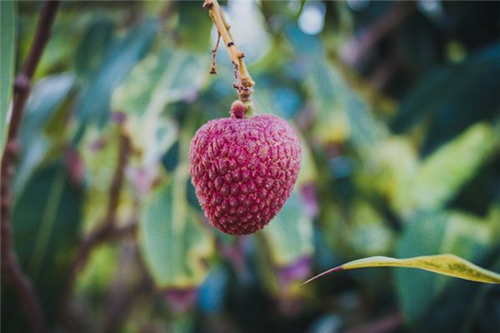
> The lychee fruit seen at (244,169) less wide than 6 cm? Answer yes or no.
yes
